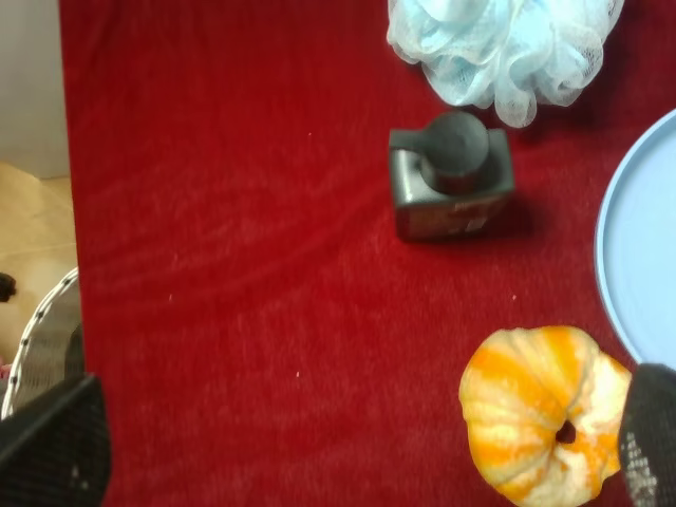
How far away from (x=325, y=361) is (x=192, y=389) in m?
0.091

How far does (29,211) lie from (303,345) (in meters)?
0.914

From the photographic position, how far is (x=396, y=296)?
42.9 centimetres

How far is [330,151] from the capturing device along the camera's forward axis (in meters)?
0.455

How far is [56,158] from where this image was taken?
1.054 m

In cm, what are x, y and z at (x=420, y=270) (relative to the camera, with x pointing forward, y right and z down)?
(43.1, 5.6, 1.4)

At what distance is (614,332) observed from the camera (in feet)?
1.349

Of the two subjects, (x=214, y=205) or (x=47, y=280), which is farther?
(x=47, y=280)

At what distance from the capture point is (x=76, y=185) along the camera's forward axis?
46.8cm

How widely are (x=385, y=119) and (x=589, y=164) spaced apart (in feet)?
0.464

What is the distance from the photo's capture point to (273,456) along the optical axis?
16.38 inches

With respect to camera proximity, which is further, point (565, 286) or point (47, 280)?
point (47, 280)

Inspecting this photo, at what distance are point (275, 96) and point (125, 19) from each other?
135 millimetres

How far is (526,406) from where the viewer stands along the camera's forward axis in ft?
1.187

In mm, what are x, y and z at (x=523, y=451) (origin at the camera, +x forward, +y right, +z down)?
(364, 105, 113)

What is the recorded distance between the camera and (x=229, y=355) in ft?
1.417

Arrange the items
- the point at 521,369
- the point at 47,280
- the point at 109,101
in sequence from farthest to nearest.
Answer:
the point at 47,280 > the point at 109,101 > the point at 521,369
